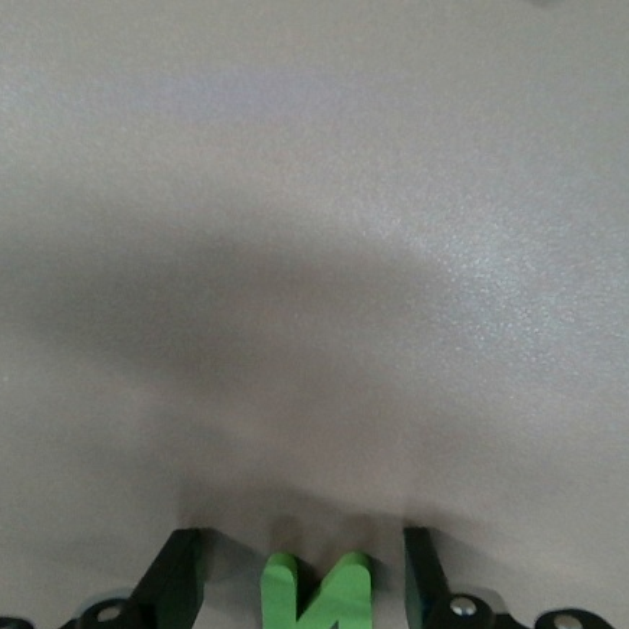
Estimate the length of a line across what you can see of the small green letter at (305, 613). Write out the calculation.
Real size ≈ 2.9 cm
Edges: (263, 614), (371, 612)
Apparent size = √((371 - 263)² + (614 - 612)²) = 108 px
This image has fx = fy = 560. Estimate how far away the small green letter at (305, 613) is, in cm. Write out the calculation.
Distance from the camera = focal length · real size / apparent size = 560 · 2.9 / 108 = 15.0 cm
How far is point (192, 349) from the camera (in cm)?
14.6
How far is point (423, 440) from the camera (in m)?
0.148
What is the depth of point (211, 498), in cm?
15.1
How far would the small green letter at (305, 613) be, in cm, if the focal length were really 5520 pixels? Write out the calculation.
Distance from the camera = focal length · real size / apparent size = 5520 · 2.9 / 108 = 148.2 cm
